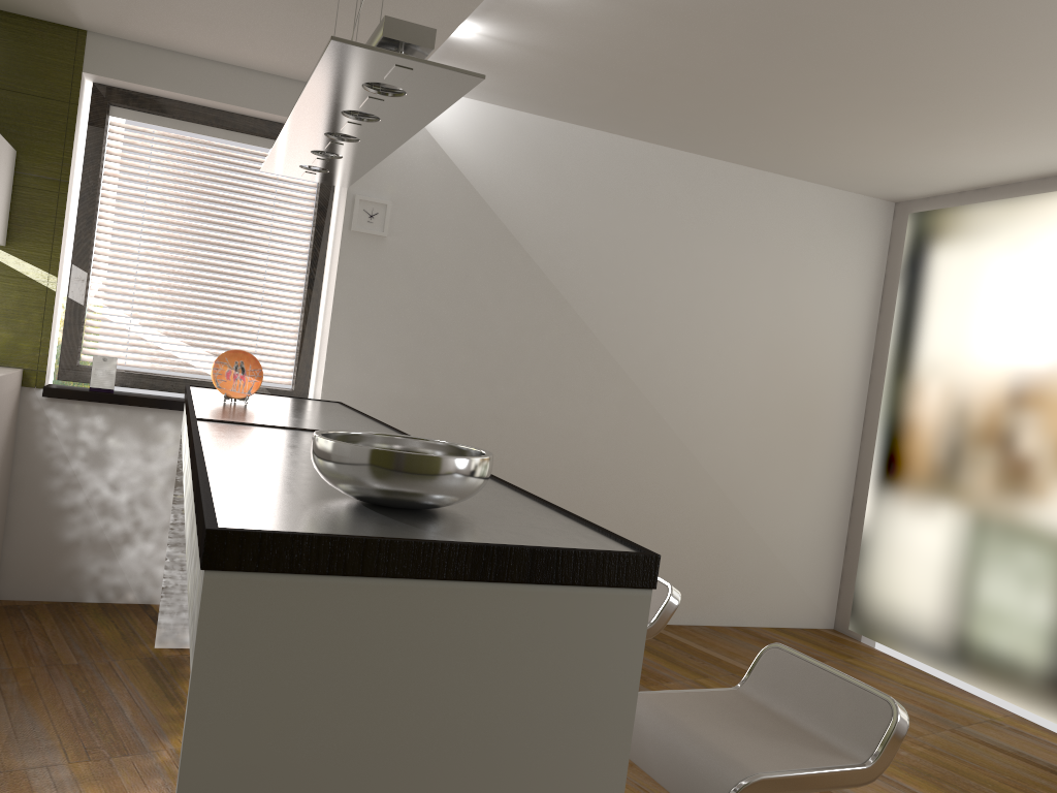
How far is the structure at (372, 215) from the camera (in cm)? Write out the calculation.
Endpoints: (353, 213), (389, 219)
Real size ~ 18.8 cm
Apparent size = sqrt((389 - 353)**2 + (219 - 213)**2) = 36 px
Focal length ~ 920 px
Distance = focal length * real size / apparent size = 920 * 18.8 / 36 = 480.4 cm
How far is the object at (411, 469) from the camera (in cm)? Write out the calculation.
Endpoints: (311, 460), (489, 475)
Real size ~ 31.0 cm
Apparent size = sqrt((489 - 311)**2 + (475 - 460)**2) = 179 px
Distance = focal length * real size / apparent size = 920 * 31.0 / 179 = 159.3 cm
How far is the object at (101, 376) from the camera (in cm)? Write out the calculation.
Endpoints: (105, 356), (101, 390)
Real size ~ 16.6 cm
Apparent size = sqrt((105 - 101)**2 + (390 - 356)**2) = 34 px
Distance = focal length * real size / apparent size = 920 * 16.6 / 34 = 449.2 cm
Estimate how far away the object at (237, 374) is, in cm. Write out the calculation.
Endpoints: (211, 374), (263, 374)
Real size ~ 18.8 cm
Apparent size = 263 - 211 = 52 px
Distance = focal length * real size / apparent size = 920 * 18.8 / 52 = 332.6 cm
